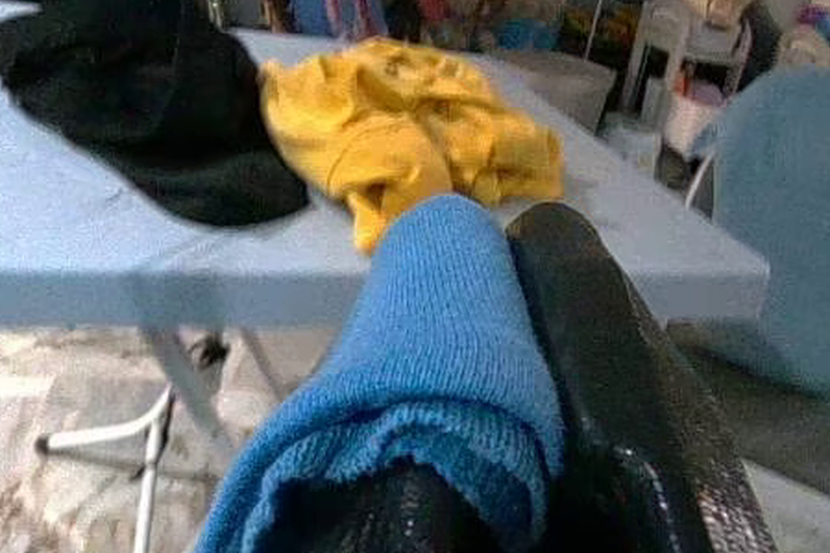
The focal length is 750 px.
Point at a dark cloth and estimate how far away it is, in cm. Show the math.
Location: (128, 73)
Opposite edges: (102, 159), (225, 36)
Apparent span = sqrt((225 - 102)**2 + (159 - 36)**2) = 174 px
Physical span ~ 14.4 cm
Depth = focal length * physical span / apparent span = 750 * 14.4 / 174 = 62.1 cm
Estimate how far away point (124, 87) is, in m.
0.616
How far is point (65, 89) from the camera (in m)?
0.616
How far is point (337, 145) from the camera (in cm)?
55.0
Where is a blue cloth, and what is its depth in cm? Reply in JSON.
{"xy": [433, 378], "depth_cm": 6.1}
